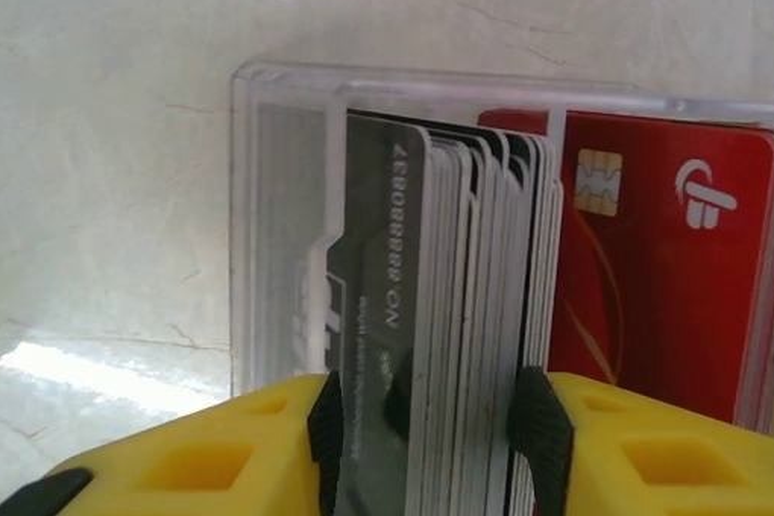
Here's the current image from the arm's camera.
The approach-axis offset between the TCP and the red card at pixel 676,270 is 11 millimetres.
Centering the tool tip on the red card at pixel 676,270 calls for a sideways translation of 38 millimetres to the right.
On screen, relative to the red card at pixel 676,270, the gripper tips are lower.
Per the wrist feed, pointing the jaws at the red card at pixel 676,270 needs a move up.
